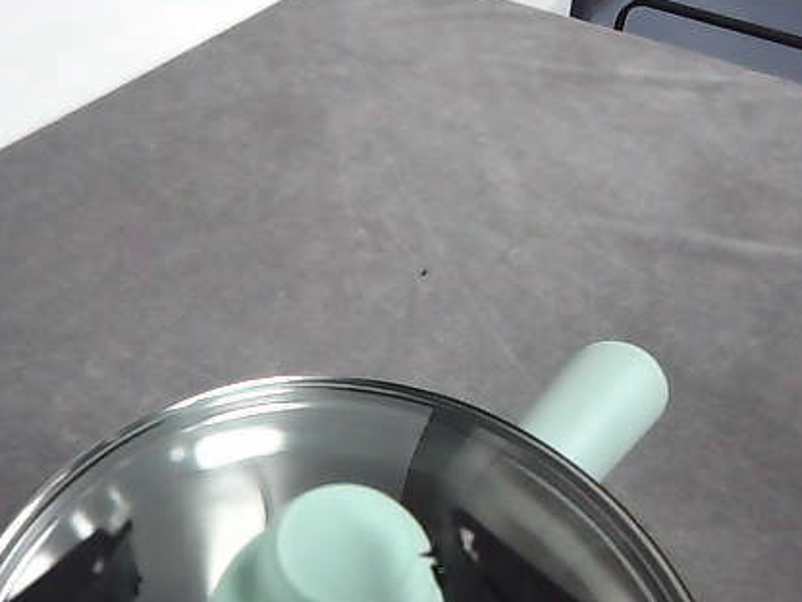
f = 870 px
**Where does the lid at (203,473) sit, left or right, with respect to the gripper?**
left

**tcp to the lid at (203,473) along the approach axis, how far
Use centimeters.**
9.9

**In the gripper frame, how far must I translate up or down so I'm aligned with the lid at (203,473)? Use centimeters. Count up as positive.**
-4.6

